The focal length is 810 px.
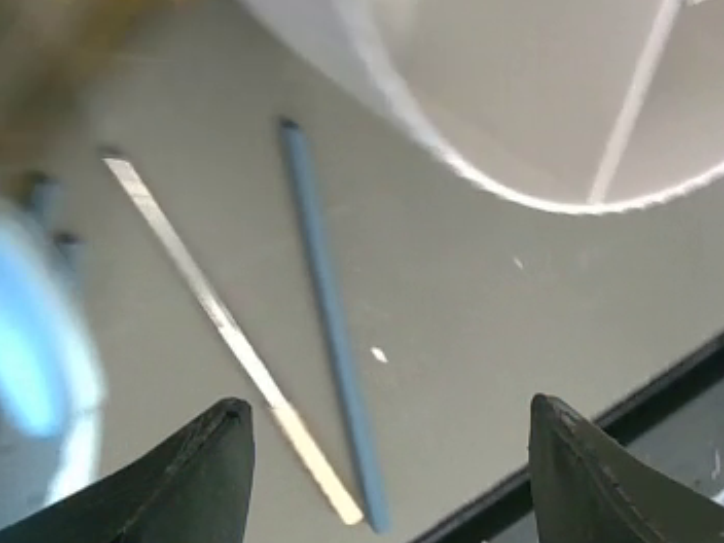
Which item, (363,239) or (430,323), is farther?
(430,323)

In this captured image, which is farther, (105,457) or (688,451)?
(688,451)

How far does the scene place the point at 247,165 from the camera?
21.8cm

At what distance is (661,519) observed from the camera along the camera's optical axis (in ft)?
0.285

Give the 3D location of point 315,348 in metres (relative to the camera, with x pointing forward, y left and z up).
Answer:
(0.266, 0.015, -0.026)

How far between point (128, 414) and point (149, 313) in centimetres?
3.6

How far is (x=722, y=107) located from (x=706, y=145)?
10mm

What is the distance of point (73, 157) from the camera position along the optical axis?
193 millimetres

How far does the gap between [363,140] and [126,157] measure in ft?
0.221

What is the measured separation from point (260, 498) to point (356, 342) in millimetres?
70

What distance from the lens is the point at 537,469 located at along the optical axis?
137 millimetres

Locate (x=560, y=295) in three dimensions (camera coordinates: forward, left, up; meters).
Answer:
(0.318, -0.079, -0.010)

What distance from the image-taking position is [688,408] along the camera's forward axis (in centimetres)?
42.5

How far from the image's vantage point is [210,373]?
248mm

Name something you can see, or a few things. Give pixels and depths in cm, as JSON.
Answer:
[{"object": "silvery stick", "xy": [229, 332], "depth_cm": 24.2}, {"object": "teal chopstick", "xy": [328, 321], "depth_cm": 26.1}]

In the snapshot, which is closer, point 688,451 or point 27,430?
point 27,430

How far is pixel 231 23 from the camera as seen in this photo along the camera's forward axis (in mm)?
196

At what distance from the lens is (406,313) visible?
0.278 meters
